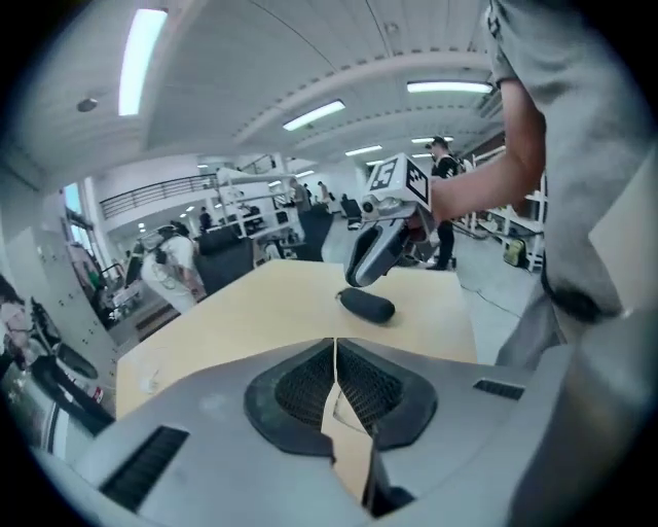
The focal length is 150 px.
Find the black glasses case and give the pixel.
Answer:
(368, 305)

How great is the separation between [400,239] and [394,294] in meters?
0.36

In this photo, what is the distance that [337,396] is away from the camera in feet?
0.80

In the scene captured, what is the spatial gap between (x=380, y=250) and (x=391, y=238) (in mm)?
21

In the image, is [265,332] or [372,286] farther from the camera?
[372,286]

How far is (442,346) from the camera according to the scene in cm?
29.3

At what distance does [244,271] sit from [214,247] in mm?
282

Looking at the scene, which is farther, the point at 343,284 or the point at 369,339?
the point at 343,284

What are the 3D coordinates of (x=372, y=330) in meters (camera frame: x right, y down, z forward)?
(0.104, 0.181, 0.384)

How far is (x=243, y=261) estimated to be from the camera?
107.3 cm

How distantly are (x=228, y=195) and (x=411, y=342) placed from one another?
3334 millimetres

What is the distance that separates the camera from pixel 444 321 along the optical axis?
0.36 m

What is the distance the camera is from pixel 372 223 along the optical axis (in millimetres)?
230

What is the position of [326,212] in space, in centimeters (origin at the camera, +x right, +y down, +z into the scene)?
(-7.4, -53.7, 163.0)

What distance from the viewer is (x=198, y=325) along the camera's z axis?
0.47 m

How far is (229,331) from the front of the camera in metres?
0.44

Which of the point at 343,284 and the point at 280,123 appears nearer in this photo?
the point at 343,284

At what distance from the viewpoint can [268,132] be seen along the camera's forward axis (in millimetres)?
2675
